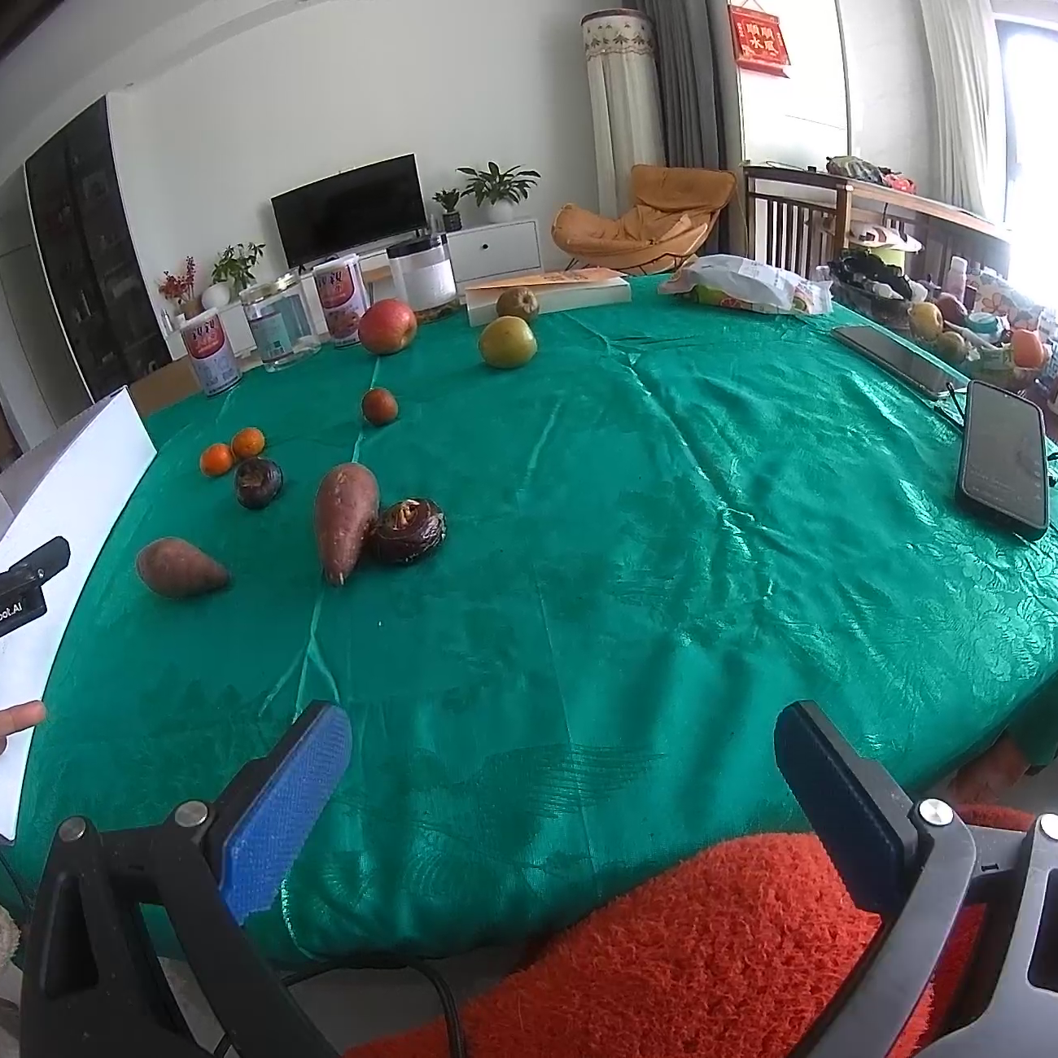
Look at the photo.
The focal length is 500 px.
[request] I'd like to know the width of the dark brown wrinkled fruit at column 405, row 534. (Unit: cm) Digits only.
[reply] 4.6
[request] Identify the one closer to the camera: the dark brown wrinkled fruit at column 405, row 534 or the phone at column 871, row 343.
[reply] dark brown wrinkled fruit
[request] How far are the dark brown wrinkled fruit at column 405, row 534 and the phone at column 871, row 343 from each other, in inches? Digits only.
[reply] 20.1
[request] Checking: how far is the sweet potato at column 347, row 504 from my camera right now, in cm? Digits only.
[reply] 26.4
